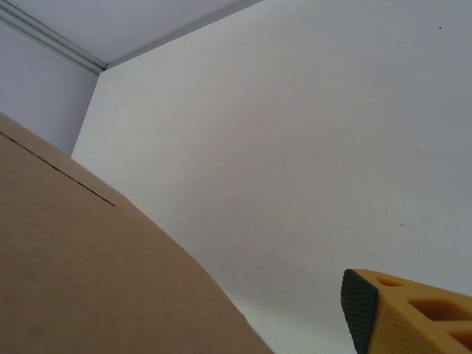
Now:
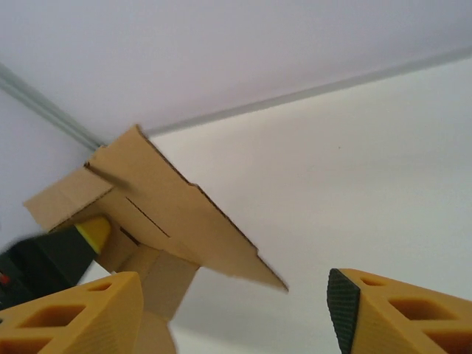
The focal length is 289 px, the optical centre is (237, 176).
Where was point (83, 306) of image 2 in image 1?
on the gripper
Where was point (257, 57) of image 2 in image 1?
out of view
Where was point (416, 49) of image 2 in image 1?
out of view
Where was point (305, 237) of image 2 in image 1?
[375, 181]
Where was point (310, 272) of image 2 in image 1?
[383, 236]
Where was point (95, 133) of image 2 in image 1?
[92, 52]
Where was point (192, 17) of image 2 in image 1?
out of view
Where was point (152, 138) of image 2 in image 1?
[155, 50]
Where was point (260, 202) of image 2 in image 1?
[301, 127]
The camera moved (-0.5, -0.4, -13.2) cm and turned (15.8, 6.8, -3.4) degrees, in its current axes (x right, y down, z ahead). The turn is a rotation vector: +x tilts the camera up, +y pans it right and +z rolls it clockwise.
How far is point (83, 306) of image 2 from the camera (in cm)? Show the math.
Match in image 1: it moves with the camera, so can't triangulate
Depth ≈ 7.2 cm
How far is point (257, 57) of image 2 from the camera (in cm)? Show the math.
Match in image 1: out of view, so can't triangulate
Depth ≈ 49.7 cm
